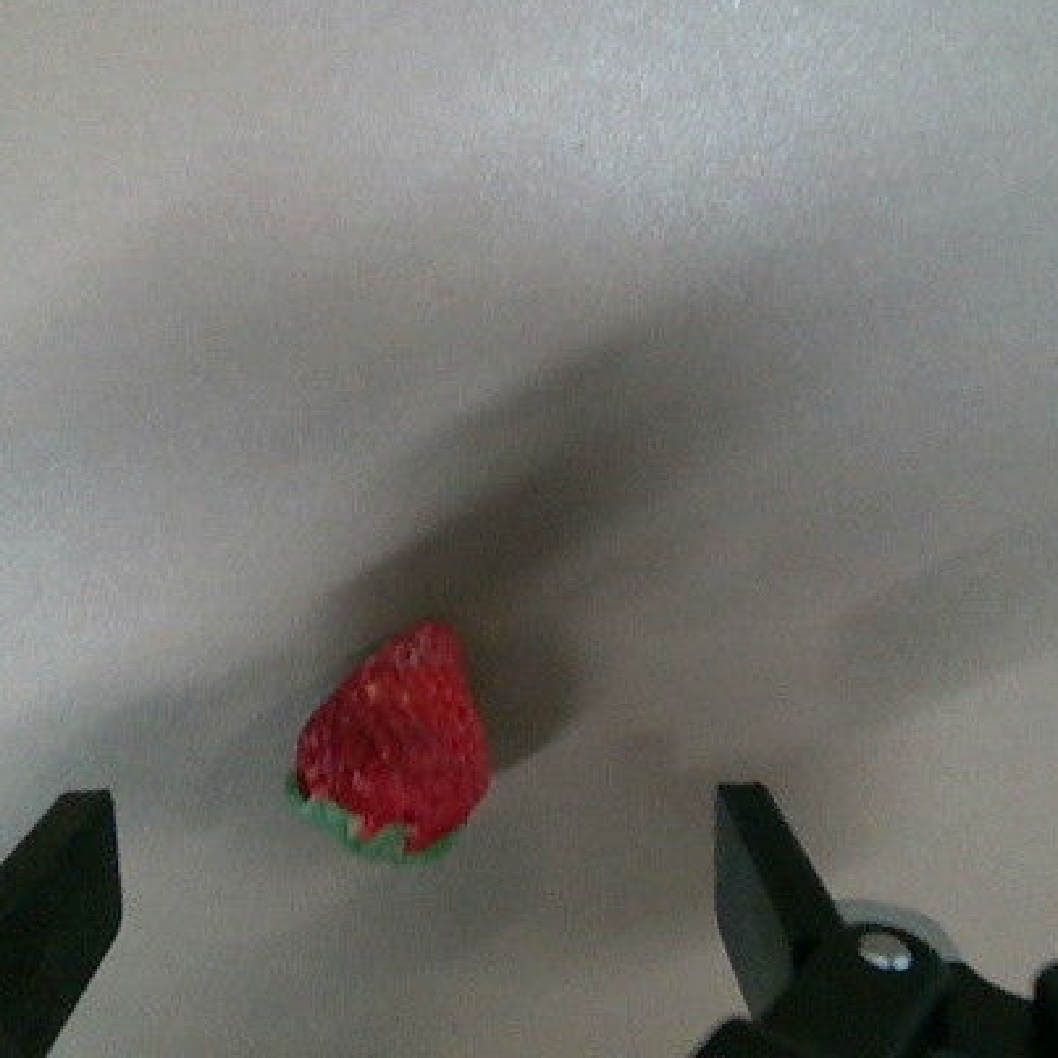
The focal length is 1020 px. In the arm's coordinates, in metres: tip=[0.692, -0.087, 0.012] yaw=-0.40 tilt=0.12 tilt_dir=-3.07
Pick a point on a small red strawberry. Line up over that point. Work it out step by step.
Small red strawberry: pixel (392, 754)
Where the gripper would land: (418, 800)
Error right in the image ≈ -0.004 m
Error up in the image ≈ 0.007 m
Image right, in the arm's axes = (cos(yaw), sin(yaw)) = (cos(-0.40), sin(-0.40)) = (0.921, -0.389)
Image up, in the arm's axes = (-sin(yaw), cos(yaw)) = (0.389, 0.921)
Move = error right × image right + error up × image up = -0.004 × (0.921, -0.389) + 0.007 × (0.389, 0.921) = (-0.001, 0.008) m
New position = tip + move = (0.692, -0.087) + (-0.001, 0.008) = (0.691, -0.079) m
Length of the move = √((-0.001)² + 0.008²) = 0.008 m
Lined up before moving (within 0.02 m)? 0.008 < 0.02, so yes
